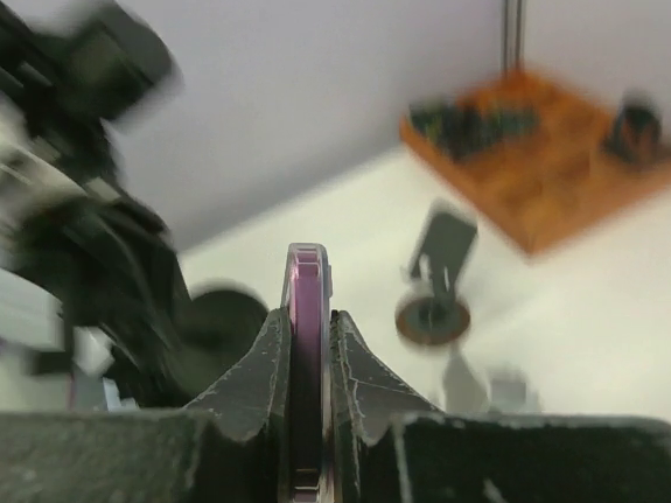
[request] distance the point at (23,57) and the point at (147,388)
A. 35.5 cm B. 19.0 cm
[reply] A. 35.5 cm
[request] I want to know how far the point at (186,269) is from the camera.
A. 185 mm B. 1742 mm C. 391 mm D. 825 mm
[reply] D. 825 mm
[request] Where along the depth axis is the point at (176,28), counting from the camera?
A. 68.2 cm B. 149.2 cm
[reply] A. 68.2 cm
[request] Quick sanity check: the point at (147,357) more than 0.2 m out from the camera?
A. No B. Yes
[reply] B. Yes
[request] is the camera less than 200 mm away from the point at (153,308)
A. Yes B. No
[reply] B. No
